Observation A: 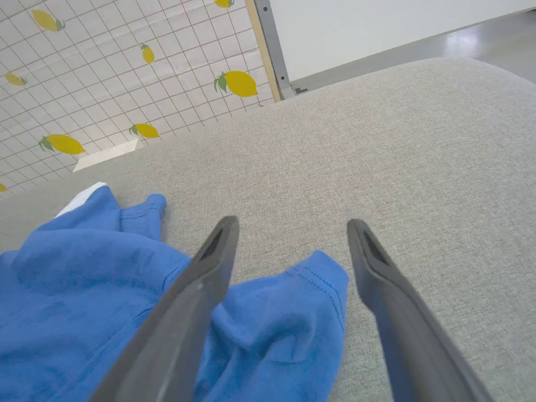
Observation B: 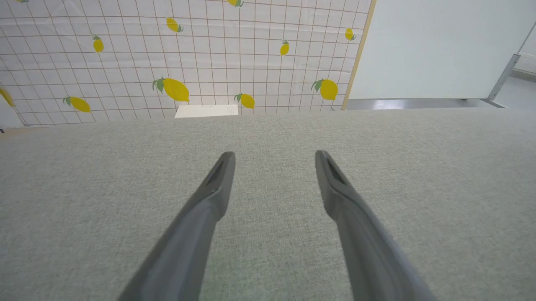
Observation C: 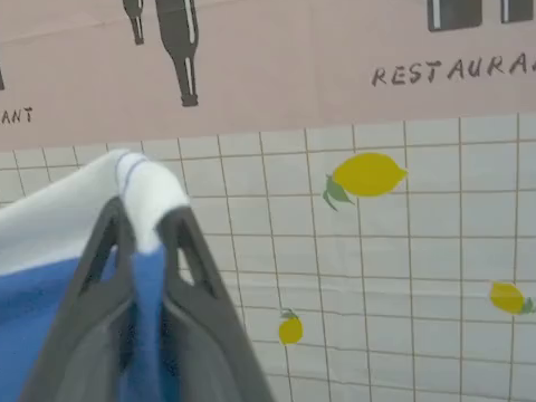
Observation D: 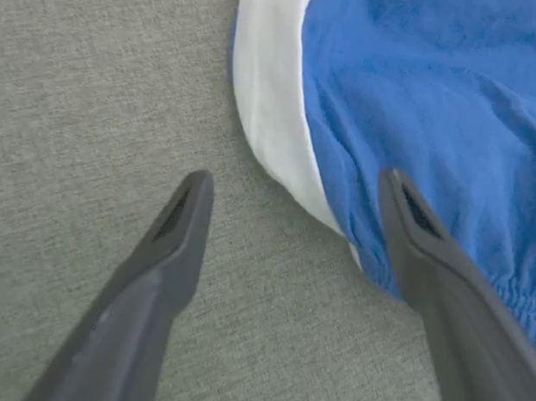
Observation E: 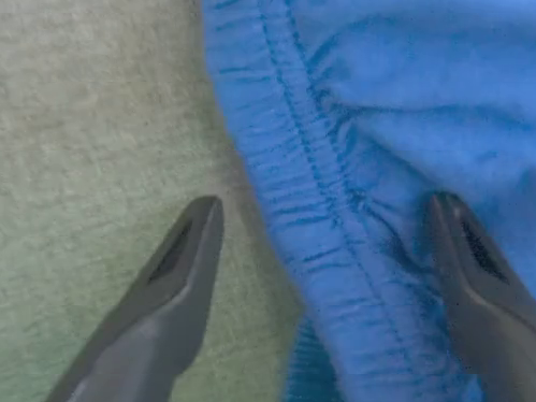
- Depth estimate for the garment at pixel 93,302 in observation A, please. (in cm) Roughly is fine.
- 21 cm
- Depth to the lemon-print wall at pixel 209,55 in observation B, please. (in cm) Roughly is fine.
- 68 cm
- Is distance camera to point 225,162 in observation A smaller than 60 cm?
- yes
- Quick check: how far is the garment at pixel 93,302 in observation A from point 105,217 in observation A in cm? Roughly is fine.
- 9 cm
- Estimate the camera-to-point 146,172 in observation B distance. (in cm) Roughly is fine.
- 19 cm
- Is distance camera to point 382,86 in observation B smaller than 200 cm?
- yes
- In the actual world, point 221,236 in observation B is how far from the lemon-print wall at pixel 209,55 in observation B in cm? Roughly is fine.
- 67 cm
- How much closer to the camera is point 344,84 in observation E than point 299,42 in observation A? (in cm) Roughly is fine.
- 81 cm
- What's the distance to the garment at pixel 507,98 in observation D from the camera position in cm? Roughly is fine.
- 17 cm
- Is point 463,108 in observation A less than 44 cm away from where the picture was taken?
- yes
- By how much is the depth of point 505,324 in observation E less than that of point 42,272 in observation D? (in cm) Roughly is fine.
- 6 cm
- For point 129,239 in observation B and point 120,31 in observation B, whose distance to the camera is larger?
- point 120,31 in observation B
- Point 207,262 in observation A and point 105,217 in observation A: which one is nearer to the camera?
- point 207,262 in observation A
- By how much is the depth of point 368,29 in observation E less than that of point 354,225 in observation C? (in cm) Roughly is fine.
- 55 cm
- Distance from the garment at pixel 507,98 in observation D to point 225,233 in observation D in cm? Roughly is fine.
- 13 cm
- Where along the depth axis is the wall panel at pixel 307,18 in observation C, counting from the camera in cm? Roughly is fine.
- 58 cm
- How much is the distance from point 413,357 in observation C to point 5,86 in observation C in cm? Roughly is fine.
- 60 cm
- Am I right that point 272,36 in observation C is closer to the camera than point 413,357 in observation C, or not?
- yes
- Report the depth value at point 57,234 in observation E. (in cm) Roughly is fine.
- 11 cm
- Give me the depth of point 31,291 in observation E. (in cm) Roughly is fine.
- 10 cm
